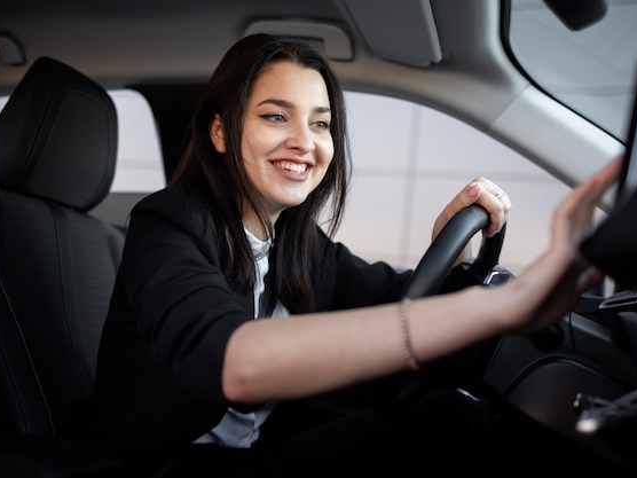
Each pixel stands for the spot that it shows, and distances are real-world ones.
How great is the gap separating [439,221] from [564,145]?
0.38 meters

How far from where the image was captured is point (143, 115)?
2.69m

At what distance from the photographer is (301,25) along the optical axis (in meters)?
1.71

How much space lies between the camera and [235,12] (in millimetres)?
1720

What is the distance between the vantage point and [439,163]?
10.5 feet

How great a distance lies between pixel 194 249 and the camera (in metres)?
0.93

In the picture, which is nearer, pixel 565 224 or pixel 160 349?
pixel 565 224

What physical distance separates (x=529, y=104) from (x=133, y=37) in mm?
1066

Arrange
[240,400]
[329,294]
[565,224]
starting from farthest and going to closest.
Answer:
[329,294]
[240,400]
[565,224]

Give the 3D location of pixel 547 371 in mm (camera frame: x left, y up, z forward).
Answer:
(-381, -221, 1151)

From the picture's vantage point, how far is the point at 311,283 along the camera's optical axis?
139 centimetres

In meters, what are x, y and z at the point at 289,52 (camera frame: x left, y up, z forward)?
(0.05, 0.35, 1.27)

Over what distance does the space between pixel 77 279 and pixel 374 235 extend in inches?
80.4

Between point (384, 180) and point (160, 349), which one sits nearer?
point (160, 349)

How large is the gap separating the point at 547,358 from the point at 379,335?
63cm

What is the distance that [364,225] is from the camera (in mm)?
3378

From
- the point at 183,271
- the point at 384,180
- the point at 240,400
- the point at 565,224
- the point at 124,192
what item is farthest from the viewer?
the point at 384,180

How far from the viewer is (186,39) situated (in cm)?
184

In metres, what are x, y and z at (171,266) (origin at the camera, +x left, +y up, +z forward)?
(0.18, -0.03, 0.85)

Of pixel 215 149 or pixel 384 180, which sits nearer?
pixel 215 149

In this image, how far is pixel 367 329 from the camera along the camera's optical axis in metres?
0.65

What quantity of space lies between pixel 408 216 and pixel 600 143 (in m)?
1.97

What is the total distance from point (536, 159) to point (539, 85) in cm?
17
